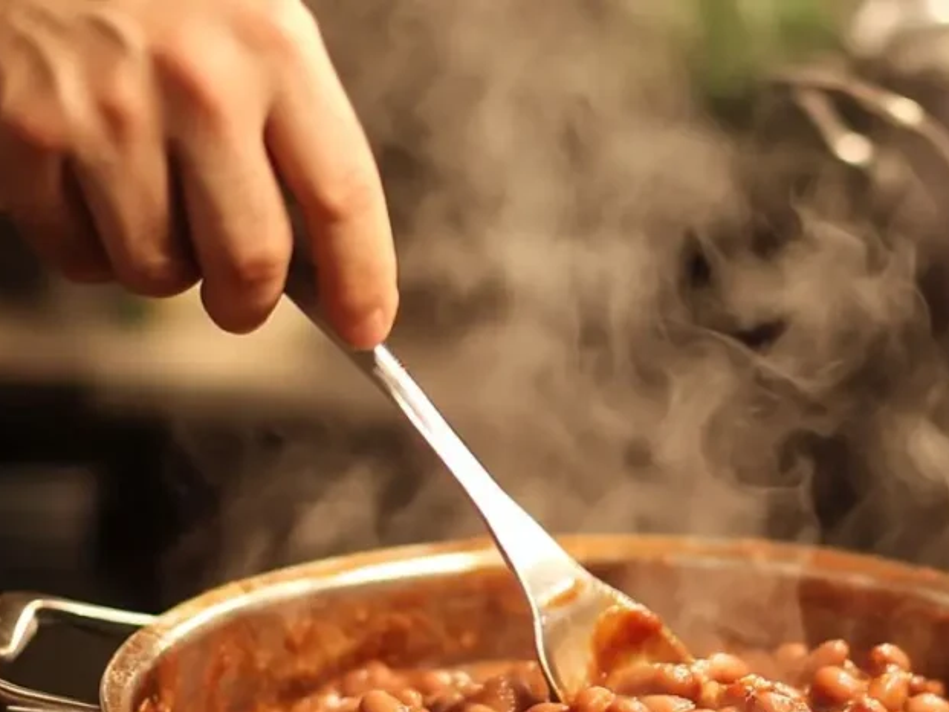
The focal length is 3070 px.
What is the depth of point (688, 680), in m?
0.740
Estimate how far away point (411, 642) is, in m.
0.825
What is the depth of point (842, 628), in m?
0.816
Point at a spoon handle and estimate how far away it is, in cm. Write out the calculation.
Location: (450, 453)
Opposite edges: (292, 255), (561, 590)
Span in pixels = sqrt((561 - 292)**2 + (590 - 255)**2) = 430 px
Physical span ~ 10.7 cm
Depth = focal length * physical span / span in pixels = 3070 * 10.7 / 430 = 76.4 cm
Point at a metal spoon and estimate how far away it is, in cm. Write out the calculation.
Location: (524, 544)
Opposite edges: (292, 257), (621, 663)
Span in pixels = sqrt((621 - 292)**2 + (663 - 257)**2) = 523 px
Physical span ~ 13.1 cm
Depth = focal length * physical span / span in pixels = 3070 * 13.1 / 523 = 76.9 cm
